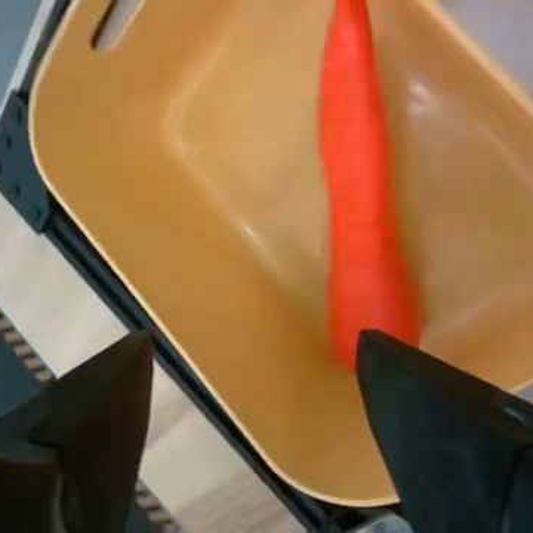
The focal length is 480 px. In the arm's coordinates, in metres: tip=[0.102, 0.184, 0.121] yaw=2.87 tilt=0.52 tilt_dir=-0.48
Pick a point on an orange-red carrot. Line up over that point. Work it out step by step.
Orange-red carrot: at (361, 193)
Where the gripper would land: (361, 263)
Error right in the image ≈ -0.001 m
Error up in the image ≈ 0.029 m
Image right, in the arm's axes = (cos(yaw), sin(yaw)) = (cos(2.87), sin(2.87)) = (-0.963, 0.268)
Image up, in the arm's axes = (-sin(yaw), cos(yaw)) = (-0.268, -0.963)
Move = error right * image right + error up * image up = -0.001 * (-0.963, 0.268) + 0.029 * (-0.268, -0.963) = (-0.007, -0.028) m
Goal = tip + move = (0.102, 0.184) + (-0.007, -0.028) = (0.095, 0.156) m
Length of the move = sqrt((-0.007)^2 + (-0.028)^2) = 0.029 m
Already lined up (within 0.02 m)? 0.029 >= 0.02, so no
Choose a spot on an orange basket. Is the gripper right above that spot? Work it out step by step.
Orange basket: at (221, 163)
Where the gripper would land: (361, 263)
Error right in the image ≈ -0.078 m
Error up in the image ≈ 0.039 m
Image right, in the arm's axes = (cos(yaw), sin(yaw)) = (cos(2.87), sin(2.87)) = (-0.963, 0.268)
Image up, in the arm's axes = (-sin(yaw), cos(yaw)) = (-0.268, -0.963)
Move = error right * image right + error up * image up = -0.078 * (-0.963, 0.268) + 0.039 * (-0.268, -0.963) = (0.065, -0.058) m
Goal = tip + move = (0.102, 0.184) + (0.065, -0.058) = (0.167, 0.126) m
Length of the move = sqrt(0.065^2 + (-0.058)^2) = 0.087 m
Lined up (within 0.02 m)? 0.087 >= 0.02, so no
